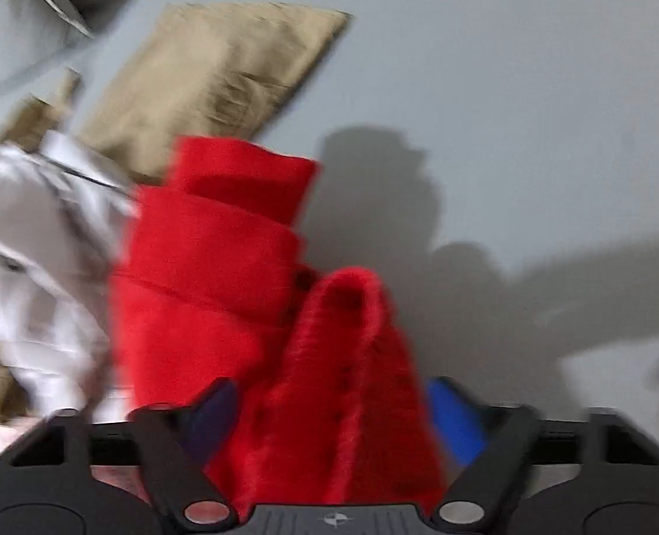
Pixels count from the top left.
distance camera the point at 388,246
(Unit: cm) -> around 26 centimetres
distance camera the point at 195,207
(Unit: cm) -> around 18 centimetres
distance camera the point at 95,336
(Unit: cm) -> around 27 centimetres
distance camera the point at 461,96
(Unit: cm) -> around 27 centimetres
